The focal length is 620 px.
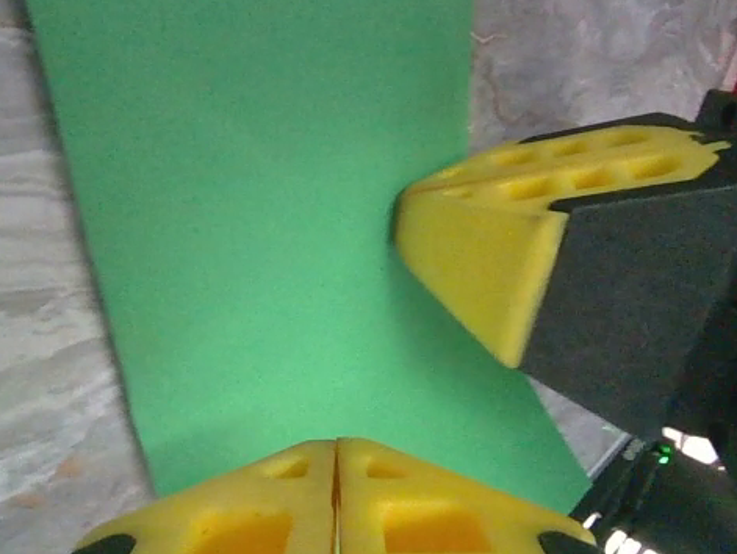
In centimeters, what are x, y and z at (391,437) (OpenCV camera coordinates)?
(0.6, 4.5, 17.5)

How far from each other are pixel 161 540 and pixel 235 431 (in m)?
0.066

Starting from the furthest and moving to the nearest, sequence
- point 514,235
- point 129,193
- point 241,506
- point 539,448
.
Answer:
1. point 539,448
2. point 514,235
3. point 129,193
4. point 241,506

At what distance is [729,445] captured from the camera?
0.136 m

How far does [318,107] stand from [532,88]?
8.0 centimetres

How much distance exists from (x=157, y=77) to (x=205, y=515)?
0.205 ft

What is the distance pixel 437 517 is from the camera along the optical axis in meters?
0.073

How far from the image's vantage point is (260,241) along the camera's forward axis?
116 mm

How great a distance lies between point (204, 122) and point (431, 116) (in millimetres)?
61

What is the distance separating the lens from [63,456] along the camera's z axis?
0.100 meters

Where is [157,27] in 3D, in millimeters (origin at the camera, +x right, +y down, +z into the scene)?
(-31, -37, 87)

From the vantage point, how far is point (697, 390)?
0.436 ft

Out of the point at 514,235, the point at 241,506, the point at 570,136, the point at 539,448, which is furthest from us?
the point at 539,448

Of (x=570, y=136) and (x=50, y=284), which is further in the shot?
(x=570, y=136)

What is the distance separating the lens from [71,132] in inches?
3.27

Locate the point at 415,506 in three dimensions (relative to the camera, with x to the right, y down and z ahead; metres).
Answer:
(0.005, 0.026, 0.073)

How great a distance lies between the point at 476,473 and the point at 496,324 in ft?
0.370

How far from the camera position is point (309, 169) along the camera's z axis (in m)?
0.119

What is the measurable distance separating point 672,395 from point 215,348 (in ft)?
0.302

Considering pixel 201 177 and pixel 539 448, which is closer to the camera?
pixel 201 177

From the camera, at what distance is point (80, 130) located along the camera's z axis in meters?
0.084

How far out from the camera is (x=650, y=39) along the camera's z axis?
217 millimetres

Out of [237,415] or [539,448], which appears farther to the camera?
[539,448]
